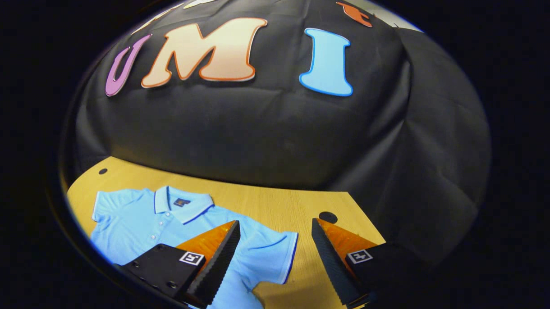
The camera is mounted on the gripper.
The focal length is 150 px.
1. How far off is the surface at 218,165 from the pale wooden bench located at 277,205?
21.8 cm
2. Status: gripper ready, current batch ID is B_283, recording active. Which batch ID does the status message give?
B_283
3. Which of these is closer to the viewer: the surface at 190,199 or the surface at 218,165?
The surface at 190,199
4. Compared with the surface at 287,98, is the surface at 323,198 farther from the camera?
Yes
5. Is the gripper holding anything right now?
No, its jaws are open with nothing between them.
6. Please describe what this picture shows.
A fisheye view shows an open gripper with black and orange jaws over a wooden table where a light blue polo shirt lies, with colourful letters on a black cloth behind it.
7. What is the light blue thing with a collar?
It is a short-sleeved polo shirt.
